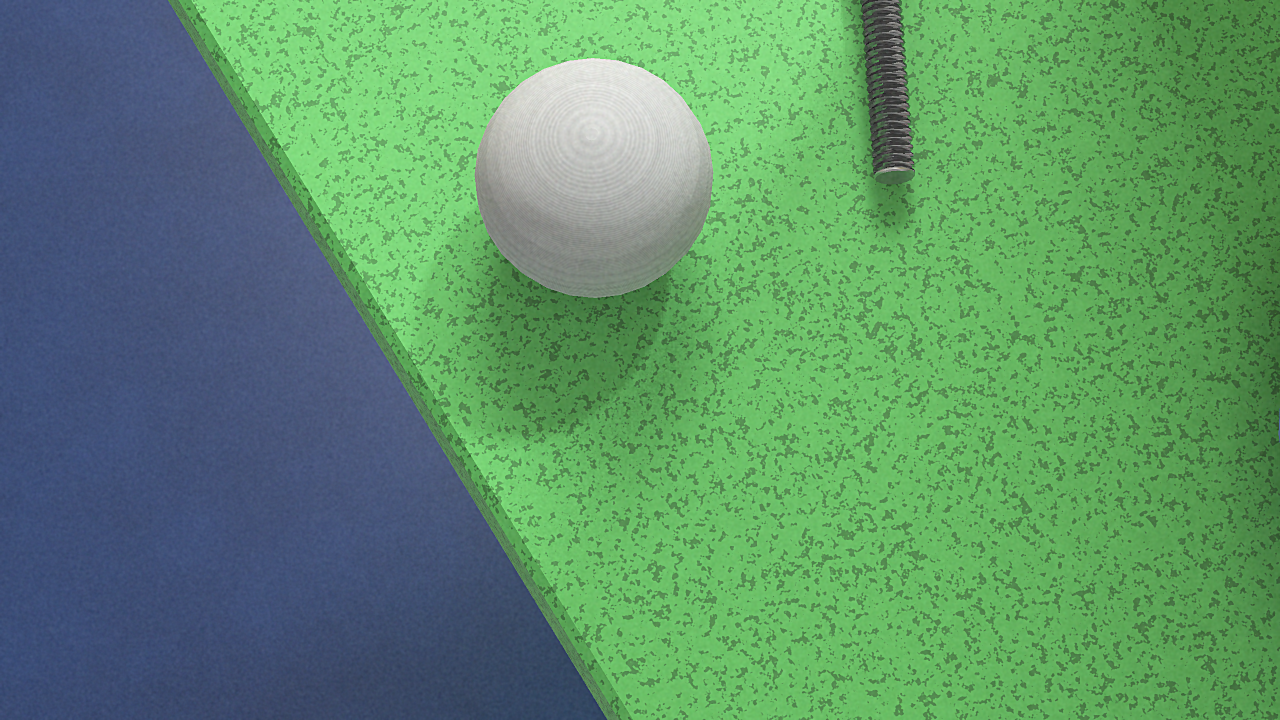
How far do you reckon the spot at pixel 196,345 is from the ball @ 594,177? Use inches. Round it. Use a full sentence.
The distance of the spot at pixel 196,345 from the ball @ 594,177 is about 33 in.
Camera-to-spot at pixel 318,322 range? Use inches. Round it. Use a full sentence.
The camera is separated from the spot at pixel 318,322 by 50 in.
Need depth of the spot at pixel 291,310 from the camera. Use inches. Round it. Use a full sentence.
The camera sees the spot at pixel 291,310 at a depth of 50 in.
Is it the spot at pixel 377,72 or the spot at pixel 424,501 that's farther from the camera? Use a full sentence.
Of the two, the spot at pixel 377,72 and the spot at pixel 424,501, the farther is the spot at pixel 424,501.
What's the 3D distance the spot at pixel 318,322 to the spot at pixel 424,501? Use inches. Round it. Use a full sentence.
The distance of the spot at pixel 318,322 from the spot at pixel 424,501 is about 4 in.
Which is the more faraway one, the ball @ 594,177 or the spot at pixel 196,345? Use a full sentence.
Comparing the ball @ 594,177 with the spot at pixel 196,345, the object at greater depth is the spot at pixel 196,345.
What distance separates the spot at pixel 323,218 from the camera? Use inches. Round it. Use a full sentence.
From the viewpoint of this photo, the spot at pixel 323,218 is 19 in away.
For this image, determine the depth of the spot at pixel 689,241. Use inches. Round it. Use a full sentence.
The spot at pixel 689,241 appears at a camera distance of 18 in.
